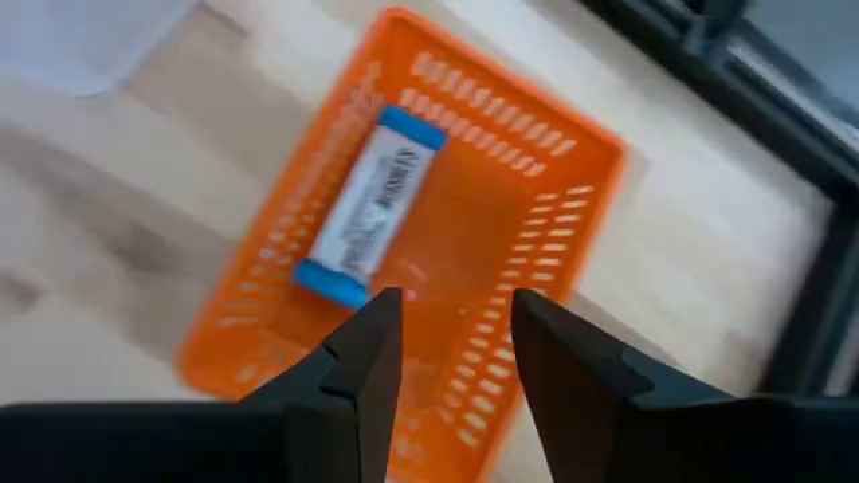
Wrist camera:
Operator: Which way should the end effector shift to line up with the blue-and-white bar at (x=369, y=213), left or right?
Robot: left
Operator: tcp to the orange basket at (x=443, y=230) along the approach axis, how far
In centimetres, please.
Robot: 10.6 cm
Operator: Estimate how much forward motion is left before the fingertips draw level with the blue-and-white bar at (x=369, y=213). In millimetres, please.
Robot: 92 mm
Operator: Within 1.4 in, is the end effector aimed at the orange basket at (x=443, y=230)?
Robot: yep
